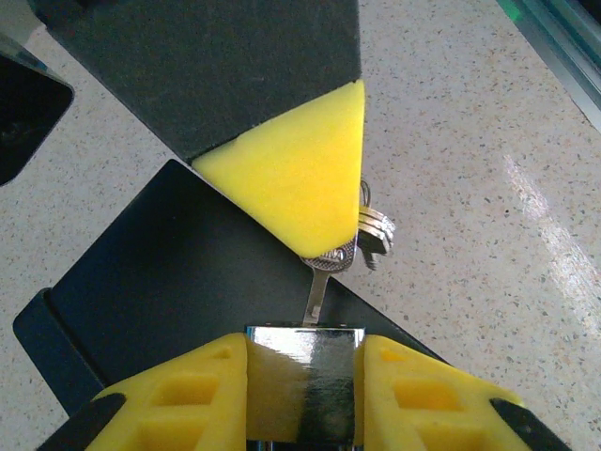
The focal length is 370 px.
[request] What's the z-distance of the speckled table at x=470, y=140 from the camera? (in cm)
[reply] 30.1
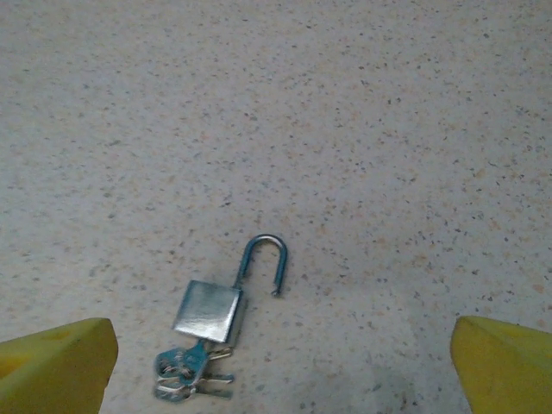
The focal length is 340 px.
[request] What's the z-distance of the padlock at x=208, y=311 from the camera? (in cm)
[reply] 16.2
